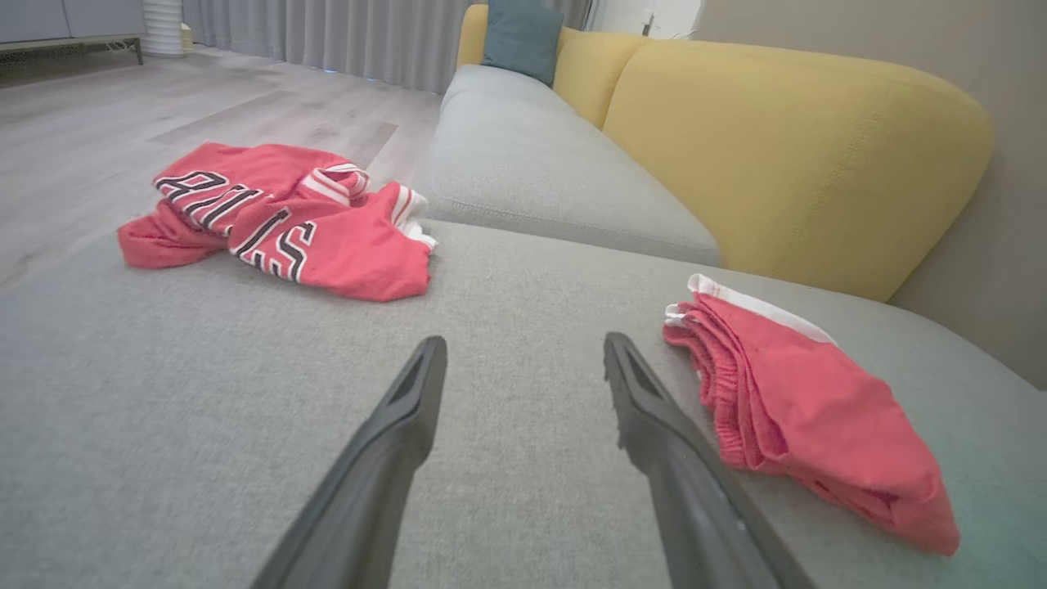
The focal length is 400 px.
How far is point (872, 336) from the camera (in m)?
0.434
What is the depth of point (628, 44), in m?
1.520
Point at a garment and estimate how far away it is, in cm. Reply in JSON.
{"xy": [274, 203], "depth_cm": 29.5}
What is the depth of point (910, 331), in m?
0.485
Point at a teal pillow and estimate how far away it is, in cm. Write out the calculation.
Pixel: (525, 25)
Edge pixels: (486, 33), (557, 45)
Apparent span = √((557 - 486)² + (45 - 33)²) = 72 px
Real span ≈ 43.9 cm
Distance from the camera = focal length · real span / apparent span = 400 · 43.9 / 72 = 243.9 cm
